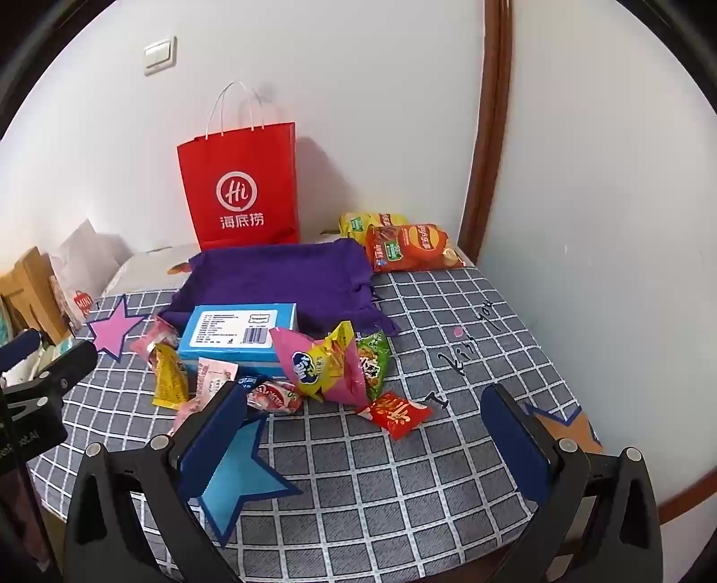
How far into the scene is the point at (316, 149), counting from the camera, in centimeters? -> I'd estimate 55.1 cm.
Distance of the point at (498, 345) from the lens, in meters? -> It's about 0.398 m away.
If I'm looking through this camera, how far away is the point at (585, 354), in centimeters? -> Its depth is about 41.1 cm.
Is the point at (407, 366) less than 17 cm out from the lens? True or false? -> false
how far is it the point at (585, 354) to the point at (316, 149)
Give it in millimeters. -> I'd say 723 mm.
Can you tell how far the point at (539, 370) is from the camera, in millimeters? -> 357 mm, roughly.
